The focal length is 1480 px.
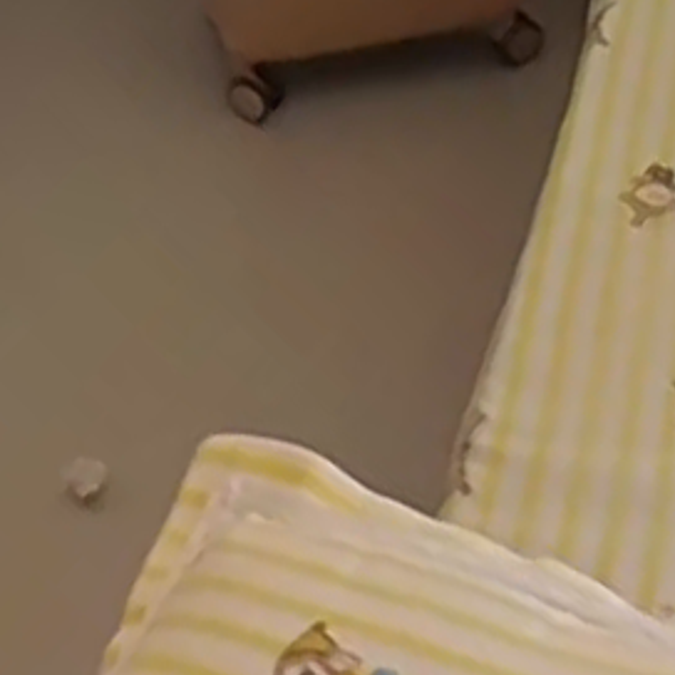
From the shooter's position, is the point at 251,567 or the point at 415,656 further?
the point at 251,567

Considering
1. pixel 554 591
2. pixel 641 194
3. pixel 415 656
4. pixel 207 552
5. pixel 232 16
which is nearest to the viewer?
pixel 415 656

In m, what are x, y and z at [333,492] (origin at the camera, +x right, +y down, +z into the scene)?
(-0.002, 0.061, 0.588)

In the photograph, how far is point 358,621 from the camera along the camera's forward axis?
0.481 m

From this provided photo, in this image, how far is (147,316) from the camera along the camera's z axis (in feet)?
4.790

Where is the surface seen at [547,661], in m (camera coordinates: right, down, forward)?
(0.061, 0.094, 0.445)

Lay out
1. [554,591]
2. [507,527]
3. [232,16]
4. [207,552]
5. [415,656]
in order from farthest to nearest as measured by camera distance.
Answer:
1. [232,16]
2. [507,527]
3. [207,552]
4. [554,591]
5. [415,656]

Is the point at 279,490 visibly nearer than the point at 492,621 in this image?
No

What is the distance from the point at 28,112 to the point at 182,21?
0.213 m

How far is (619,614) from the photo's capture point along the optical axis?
489 mm

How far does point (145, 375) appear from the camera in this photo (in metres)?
1.452

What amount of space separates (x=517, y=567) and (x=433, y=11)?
48.02 inches

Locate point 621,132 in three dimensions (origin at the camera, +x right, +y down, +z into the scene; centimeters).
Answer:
(16.4, -11.8, 86.2)

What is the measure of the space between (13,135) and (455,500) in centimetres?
104.6

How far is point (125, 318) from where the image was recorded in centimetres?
146.0

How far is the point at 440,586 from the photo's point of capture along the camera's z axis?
50.0 centimetres

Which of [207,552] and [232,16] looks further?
[232,16]

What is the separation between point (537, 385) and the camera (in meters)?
0.747

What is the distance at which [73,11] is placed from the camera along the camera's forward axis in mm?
1783

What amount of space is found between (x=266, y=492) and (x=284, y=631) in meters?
0.115

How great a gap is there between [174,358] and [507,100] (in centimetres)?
50.8

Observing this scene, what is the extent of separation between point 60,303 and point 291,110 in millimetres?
377

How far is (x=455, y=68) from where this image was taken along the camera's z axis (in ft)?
5.559
